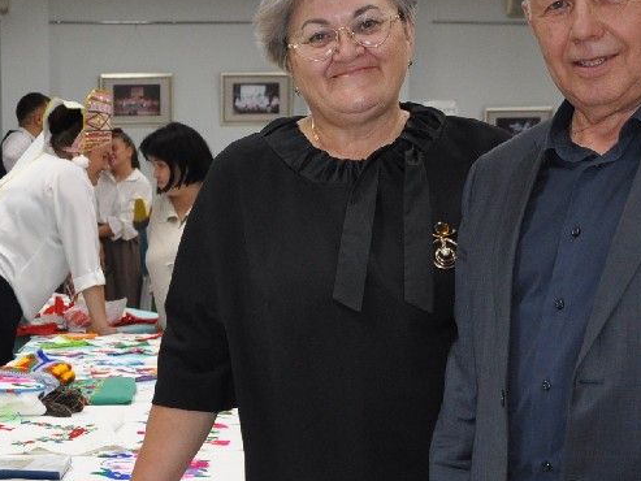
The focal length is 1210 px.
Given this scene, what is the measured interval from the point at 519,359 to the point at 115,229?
645 centimetres

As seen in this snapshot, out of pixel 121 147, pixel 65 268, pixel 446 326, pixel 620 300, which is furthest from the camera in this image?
pixel 121 147

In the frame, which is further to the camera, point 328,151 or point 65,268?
point 65,268

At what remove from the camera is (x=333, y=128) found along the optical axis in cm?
176

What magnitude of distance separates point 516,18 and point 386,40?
11.8 metres

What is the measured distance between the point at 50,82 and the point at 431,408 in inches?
445

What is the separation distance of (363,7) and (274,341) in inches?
18.7

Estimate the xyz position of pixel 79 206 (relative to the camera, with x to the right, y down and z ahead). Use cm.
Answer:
(-90, -13, 450)

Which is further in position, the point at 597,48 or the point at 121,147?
the point at 121,147

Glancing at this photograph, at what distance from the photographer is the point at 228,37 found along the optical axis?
1271cm

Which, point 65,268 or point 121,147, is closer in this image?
point 65,268

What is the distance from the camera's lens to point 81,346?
13.8ft

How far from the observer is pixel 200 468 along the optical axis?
229 cm

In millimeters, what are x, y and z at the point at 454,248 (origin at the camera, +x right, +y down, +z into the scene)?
(178, 13, 1677)

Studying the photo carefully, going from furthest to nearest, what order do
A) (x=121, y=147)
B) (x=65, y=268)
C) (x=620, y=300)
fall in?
(x=121, y=147), (x=65, y=268), (x=620, y=300)

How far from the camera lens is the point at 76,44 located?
40.6 feet

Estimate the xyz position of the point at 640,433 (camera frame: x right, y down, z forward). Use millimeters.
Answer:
(345, 212, 1369)

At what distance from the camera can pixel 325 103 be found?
1.73 meters

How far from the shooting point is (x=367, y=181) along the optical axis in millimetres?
1706

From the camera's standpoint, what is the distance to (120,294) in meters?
7.72

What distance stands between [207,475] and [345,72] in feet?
2.89

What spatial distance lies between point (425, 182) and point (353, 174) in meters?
0.10

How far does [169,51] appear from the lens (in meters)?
12.6
